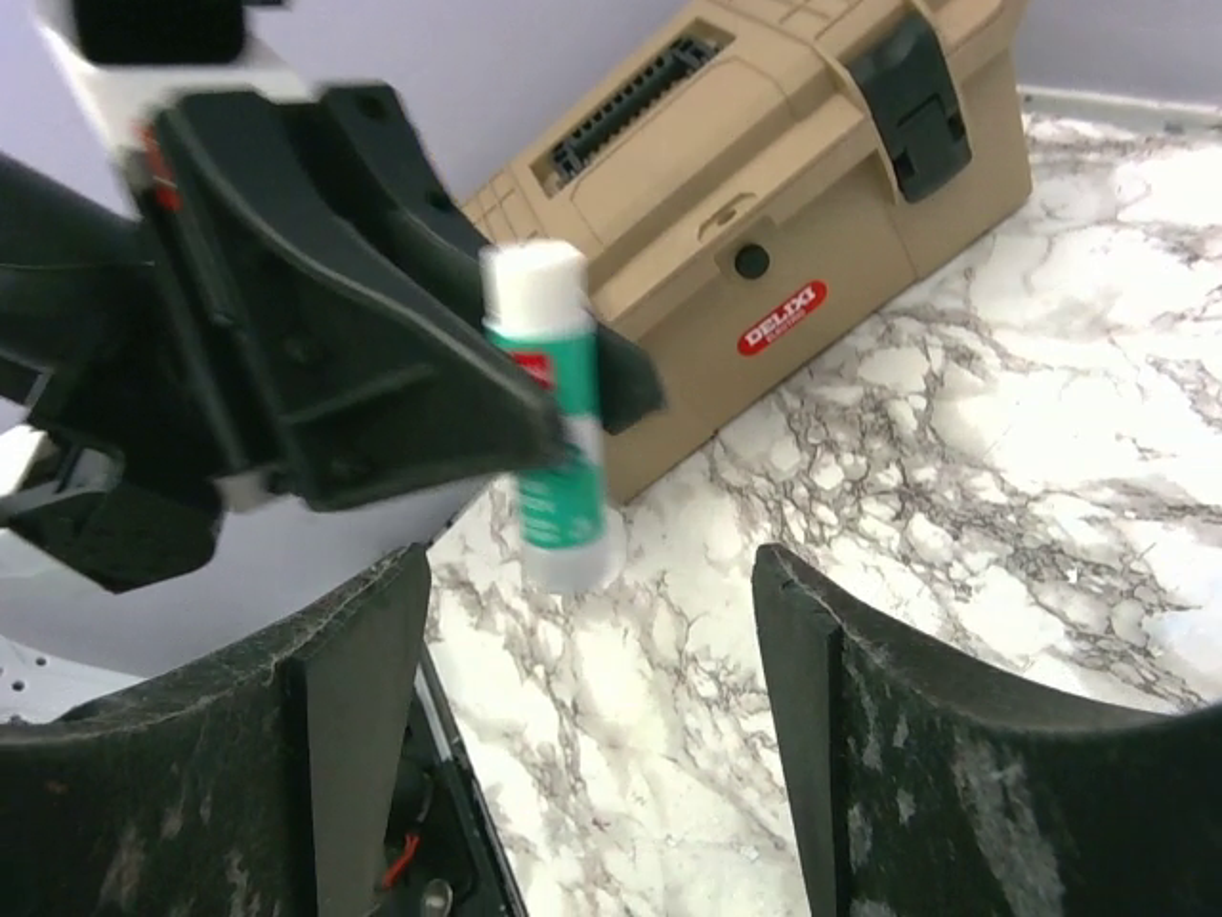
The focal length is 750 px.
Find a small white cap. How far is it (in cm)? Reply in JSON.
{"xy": [537, 295], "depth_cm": 13.5}
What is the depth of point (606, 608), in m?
0.606
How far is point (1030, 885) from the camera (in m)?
0.055
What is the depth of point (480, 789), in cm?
58.4
